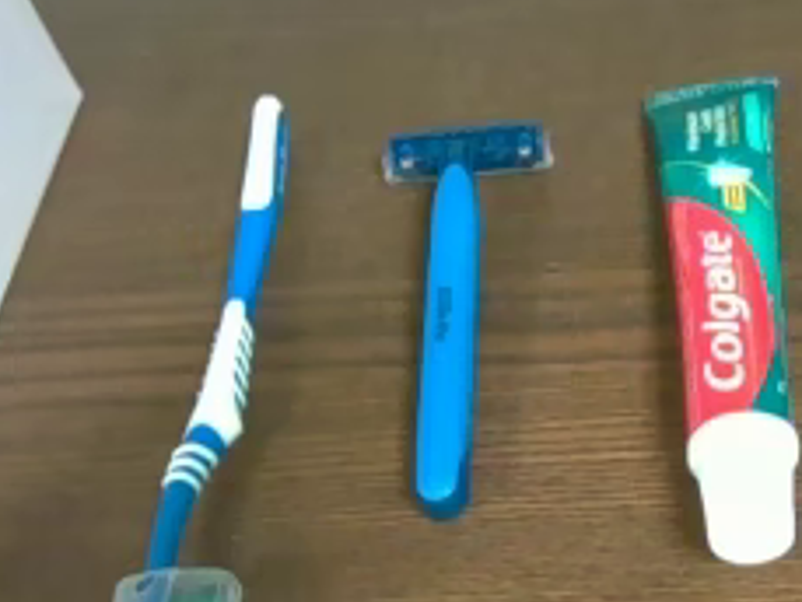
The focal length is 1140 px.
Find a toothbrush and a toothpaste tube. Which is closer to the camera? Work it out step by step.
Toothbrush: at (215, 421), depth ≈ 24.9 cm
Toothpaste tube: at (705, 124), depth ≈ 28.3 cm
Depths: 24.9 < 28.3
Closer: toothbrush
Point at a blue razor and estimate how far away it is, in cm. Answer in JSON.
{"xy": [443, 159], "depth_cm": 29.9}
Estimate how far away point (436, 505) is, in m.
0.234
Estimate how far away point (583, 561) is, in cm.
23.0
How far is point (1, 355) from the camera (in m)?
0.286
